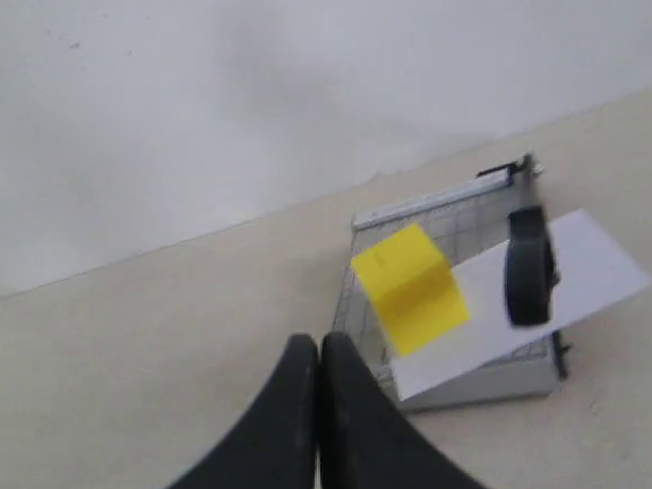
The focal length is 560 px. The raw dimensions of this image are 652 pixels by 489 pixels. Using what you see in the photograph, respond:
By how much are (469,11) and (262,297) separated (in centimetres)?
39.0

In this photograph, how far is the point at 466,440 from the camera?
0.402m

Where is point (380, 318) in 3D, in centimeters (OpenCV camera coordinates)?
(4.0, 5.4, 40.8)

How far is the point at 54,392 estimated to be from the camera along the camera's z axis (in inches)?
28.16

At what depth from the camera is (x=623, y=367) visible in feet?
1.274

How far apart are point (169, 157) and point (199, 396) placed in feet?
1.173

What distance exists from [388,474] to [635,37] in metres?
0.638

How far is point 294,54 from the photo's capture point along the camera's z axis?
650 mm

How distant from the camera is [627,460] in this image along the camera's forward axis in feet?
1.127

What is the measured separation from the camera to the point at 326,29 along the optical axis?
0.623 m

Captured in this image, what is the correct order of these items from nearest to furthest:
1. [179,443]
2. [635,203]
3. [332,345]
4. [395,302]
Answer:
[332,345]
[395,302]
[635,203]
[179,443]

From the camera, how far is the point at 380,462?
2.85 inches

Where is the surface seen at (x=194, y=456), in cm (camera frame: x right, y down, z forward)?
(-11.9, 19.1, 51.3)

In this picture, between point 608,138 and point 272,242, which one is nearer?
point 608,138

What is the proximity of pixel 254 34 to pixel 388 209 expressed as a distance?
262 mm

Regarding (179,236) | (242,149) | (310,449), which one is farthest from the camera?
(179,236)

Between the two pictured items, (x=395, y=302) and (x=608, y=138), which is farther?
(x=608, y=138)

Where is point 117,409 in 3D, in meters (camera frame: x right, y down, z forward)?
(-0.230, 0.181, 0.624)

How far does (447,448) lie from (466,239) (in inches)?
7.20

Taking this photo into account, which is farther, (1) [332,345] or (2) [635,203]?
(2) [635,203]

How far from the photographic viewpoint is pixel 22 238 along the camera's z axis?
0.938 metres

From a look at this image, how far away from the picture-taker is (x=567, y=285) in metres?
0.411

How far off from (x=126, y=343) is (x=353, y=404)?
0.701 metres
